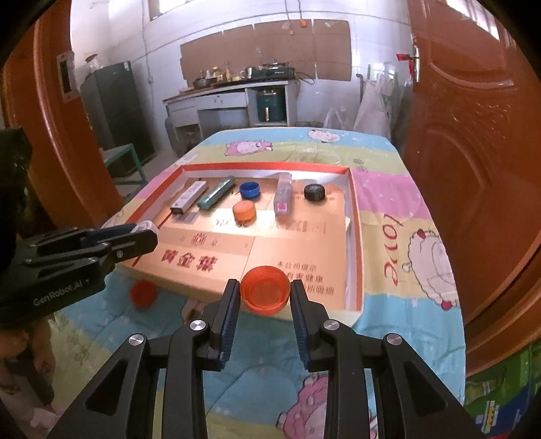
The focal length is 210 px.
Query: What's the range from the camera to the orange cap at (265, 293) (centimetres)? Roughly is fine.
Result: 12 cm
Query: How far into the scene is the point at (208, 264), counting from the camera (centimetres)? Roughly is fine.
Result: 22 cm
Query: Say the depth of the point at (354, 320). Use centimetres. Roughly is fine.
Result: 14 cm
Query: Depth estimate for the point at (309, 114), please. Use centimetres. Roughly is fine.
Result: 175 cm
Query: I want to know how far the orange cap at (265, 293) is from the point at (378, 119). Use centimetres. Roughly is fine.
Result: 141 cm
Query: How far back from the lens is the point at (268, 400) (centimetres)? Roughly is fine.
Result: 12 cm
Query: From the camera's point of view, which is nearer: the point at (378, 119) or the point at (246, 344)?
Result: the point at (246, 344)
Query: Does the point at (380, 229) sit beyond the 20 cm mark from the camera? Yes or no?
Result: yes
